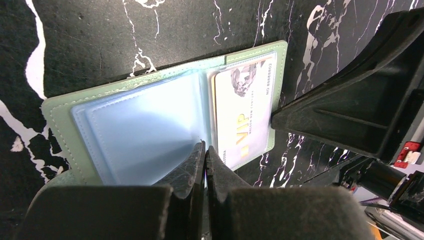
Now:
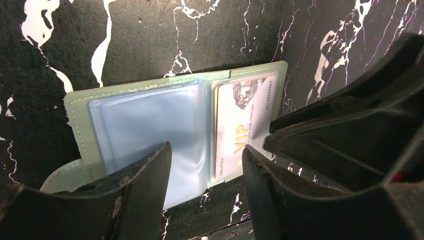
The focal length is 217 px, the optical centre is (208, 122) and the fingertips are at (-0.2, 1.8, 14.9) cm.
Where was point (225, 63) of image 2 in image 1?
[197, 56]
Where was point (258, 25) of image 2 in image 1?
[232, 8]
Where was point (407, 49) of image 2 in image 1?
[405, 17]
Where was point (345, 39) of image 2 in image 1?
[334, 14]
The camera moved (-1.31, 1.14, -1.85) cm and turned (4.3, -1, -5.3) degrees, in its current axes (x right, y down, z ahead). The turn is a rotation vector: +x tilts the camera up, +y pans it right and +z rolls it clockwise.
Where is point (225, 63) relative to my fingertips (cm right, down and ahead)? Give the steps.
Match in image 1: (197, 56)
Lens distortion: small
With the camera's turn undone = (197, 56) rotated by (-4.3, 1, 5.3) degrees = (206, 73)
Shift in x = 206 − 225 = -19 px
Pixels from centre = 206 − 208 = -2 px
Depth = (focal length × move right − pixels from centre × move ahead) ÷ shift = (217 × (-1.31) − (-2) × (-1.85)) ÷ (-19) = (-284.27 − 3.7) ÷ (-19) = -287.97 ÷ (-19) = 15.2 cm
Right of the camera = (x − centre x) × depth ÷ focal length = (225 − 208) × 15.2 ÷ 217 = 1.2 cm
Down from the camera = (y − centre y) × depth ÷ focal length = (63 − 122) × 15.2 ÷ 217 = -4.1 cm
Offset = (right, down, depth) − fingertips = (1.2, -4.1, 15.2) − (-0.2, 1.8, 14.9) = (1.4, -5.9, 0.3) cm
Between the fingers? no
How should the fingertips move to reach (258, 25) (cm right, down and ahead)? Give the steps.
Match in image 1: (232, 8)
Lens distortion: small
With the camera's turn undone = (232, 8) rotated by (-4.3, 1, 5.3) degrees = (244, 31)
Shift in x = 244 − 258 = -14 px
Pixels from centre = 244 − 208 = 36 px
Depth = (focal length × move right − pixels from centre × move ahead) ÷ shift = (217 × (-1.31) − 36 × (-1.85)) ÷ (-14) = (-284.27 − (-66.6)) ÷ (-14) = -217.67 ÷ (-14) = 15.5 cm
Right of the camera = (x − centre x) × depth ÷ focal length = (258 − 208) × 15.5 ÷ 217 = 3.6 cm
Down from the camera = (y − centre y) × depth ÷ focal length = (25 − 122) × 15.5 ÷ 217 = -6.9 cm
Offset = (right, down, depth) − fingertips = (3.6, -6.9, 15.5) − (-0.2, 1.8, 14.9) = (3.8, -8.7, 0.6) cm
Between the fingers? no
